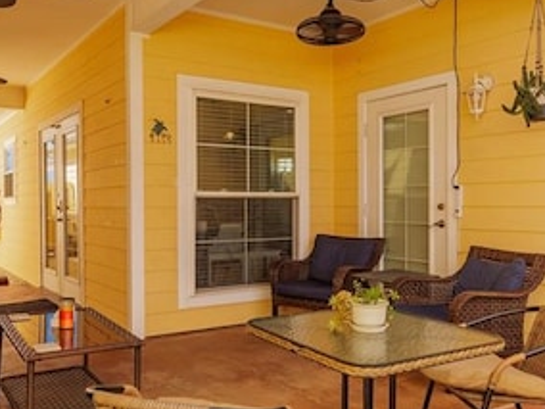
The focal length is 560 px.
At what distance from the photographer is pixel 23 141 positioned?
8.10 metres

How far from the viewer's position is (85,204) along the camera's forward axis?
5.73 meters

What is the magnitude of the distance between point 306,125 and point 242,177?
85cm

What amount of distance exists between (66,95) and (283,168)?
272 cm

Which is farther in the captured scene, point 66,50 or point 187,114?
point 66,50

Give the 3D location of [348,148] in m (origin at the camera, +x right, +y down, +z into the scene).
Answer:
(0.73, -0.55, 5.53)

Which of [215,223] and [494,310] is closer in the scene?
[494,310]

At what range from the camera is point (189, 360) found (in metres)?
4.10

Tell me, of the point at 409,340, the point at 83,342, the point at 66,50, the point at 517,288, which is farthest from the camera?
the point at 66,50

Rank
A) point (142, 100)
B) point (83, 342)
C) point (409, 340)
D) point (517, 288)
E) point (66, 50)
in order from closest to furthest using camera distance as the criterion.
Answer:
point (409, 340)
point (83, 342)
point (517, 288)
point (142, 100)
point (66, 50)

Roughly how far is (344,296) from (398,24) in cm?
347

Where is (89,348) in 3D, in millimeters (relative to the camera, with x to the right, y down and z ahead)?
(-887, 691, 2676)

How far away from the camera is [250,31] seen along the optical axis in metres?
5.20

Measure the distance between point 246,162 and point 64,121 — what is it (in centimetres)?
246

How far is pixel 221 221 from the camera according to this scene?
5140 millimetres

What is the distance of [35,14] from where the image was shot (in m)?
4.92

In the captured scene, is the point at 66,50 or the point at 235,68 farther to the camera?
the point at 66,50

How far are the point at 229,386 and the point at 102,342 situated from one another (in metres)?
1.05

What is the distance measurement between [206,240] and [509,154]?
102 inches

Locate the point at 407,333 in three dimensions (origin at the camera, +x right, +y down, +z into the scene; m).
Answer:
(0.51, 0.49, 2.18)

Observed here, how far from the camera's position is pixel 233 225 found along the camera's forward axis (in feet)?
17.1

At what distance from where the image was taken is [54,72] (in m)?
6.67

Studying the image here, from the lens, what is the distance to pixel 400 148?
16.5 feet
